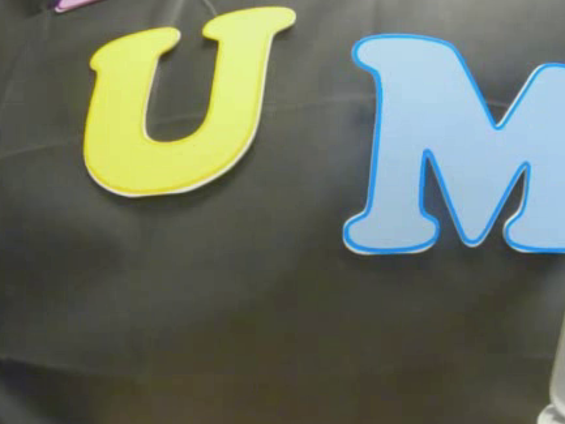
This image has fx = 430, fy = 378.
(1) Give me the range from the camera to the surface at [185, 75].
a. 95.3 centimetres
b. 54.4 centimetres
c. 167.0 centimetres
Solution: b.
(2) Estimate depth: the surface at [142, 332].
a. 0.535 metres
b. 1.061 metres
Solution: a.
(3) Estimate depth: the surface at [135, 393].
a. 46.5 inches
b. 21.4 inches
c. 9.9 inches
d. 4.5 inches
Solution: b.
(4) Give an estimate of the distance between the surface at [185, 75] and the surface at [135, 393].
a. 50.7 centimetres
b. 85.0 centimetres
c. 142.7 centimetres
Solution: a.
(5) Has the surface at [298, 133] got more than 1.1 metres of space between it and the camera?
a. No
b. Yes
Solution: a.
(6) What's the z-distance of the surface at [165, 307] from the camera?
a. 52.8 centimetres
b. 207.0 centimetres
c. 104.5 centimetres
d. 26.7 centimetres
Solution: a.
